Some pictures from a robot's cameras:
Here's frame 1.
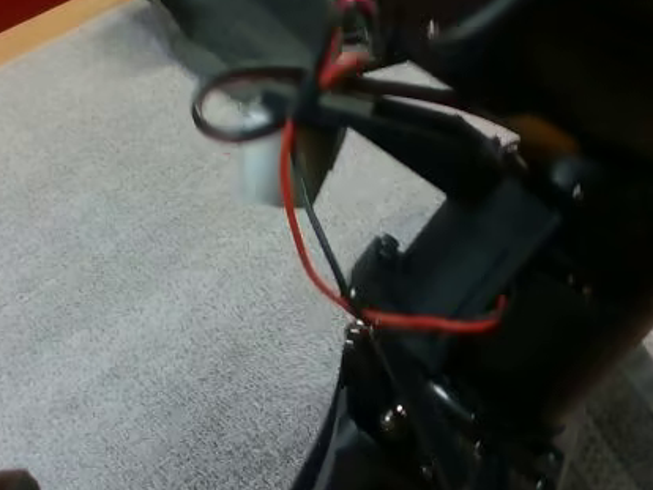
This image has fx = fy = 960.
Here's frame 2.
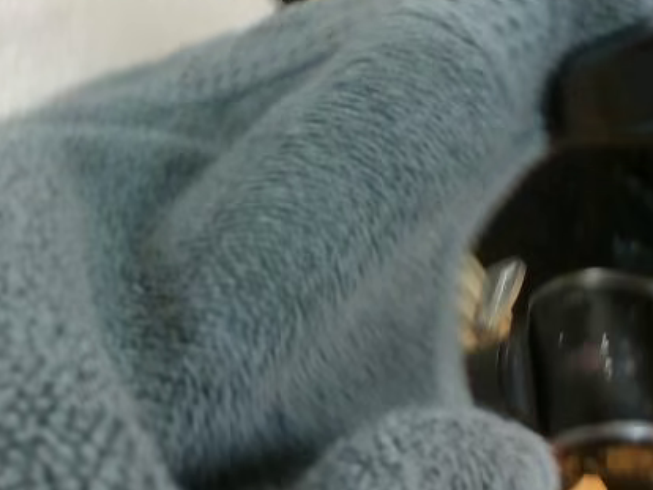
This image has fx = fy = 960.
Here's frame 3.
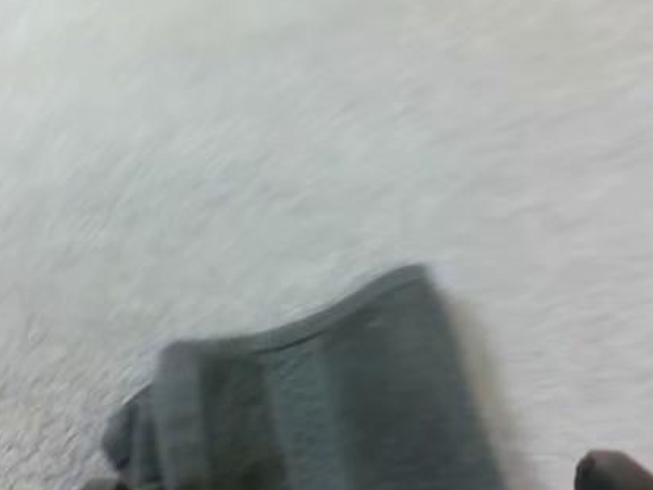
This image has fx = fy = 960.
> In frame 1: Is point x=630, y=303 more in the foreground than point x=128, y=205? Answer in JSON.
{"value": true}
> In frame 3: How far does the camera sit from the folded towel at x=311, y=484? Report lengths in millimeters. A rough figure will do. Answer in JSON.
{"value_mm": 341}
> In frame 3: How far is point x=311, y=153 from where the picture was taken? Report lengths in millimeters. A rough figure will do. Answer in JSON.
{"value_mm": 398}
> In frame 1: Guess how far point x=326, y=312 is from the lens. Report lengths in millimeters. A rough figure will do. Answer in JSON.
{"value_mm": 524}
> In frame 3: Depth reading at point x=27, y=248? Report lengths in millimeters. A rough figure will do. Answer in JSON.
{"value_mm": 398}
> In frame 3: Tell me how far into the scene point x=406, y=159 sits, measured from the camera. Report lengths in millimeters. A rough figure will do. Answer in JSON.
{"value_mm": 393}
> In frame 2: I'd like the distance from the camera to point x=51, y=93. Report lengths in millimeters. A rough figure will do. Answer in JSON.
{"value_mm": 440}
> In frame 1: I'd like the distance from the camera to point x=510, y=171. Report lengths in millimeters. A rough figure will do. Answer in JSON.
{"value_mm": 225}
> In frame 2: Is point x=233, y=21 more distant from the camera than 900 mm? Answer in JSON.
{"value": false}
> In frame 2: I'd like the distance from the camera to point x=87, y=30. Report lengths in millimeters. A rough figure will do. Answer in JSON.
{"value_mm": 468}
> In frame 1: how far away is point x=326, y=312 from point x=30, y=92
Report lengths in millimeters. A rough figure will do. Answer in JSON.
{"value_mm": 278}
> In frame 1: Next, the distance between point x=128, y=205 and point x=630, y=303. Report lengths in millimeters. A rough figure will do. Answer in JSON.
{"value_mm": 408}
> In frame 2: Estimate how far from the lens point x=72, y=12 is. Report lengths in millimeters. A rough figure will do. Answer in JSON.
{"value_mm": 466}
